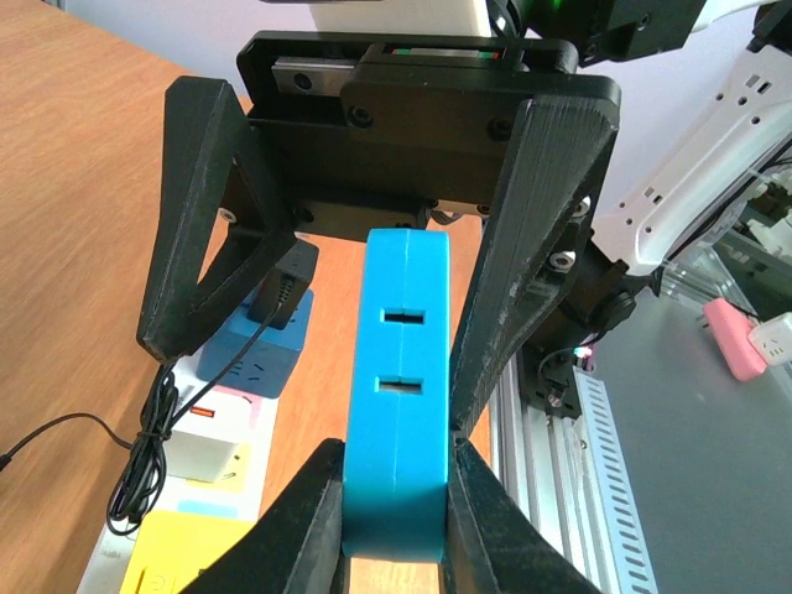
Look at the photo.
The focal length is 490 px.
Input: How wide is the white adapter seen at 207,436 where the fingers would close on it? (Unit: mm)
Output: Best guess: 34mm.
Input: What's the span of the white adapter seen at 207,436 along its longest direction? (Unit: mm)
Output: About 58mm.
